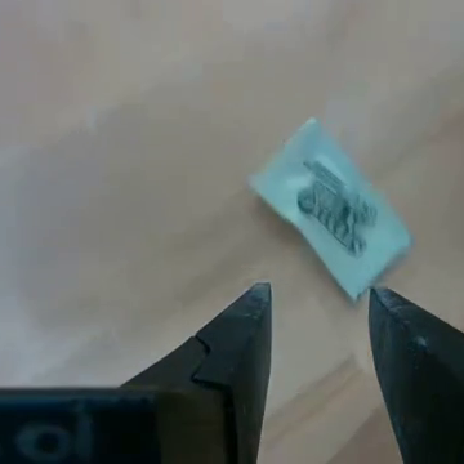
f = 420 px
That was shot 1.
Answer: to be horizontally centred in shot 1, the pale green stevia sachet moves left.
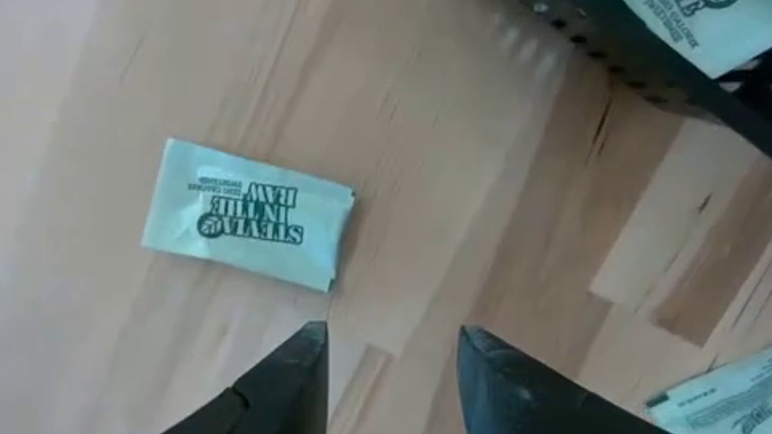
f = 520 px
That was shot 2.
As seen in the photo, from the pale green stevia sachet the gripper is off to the right.
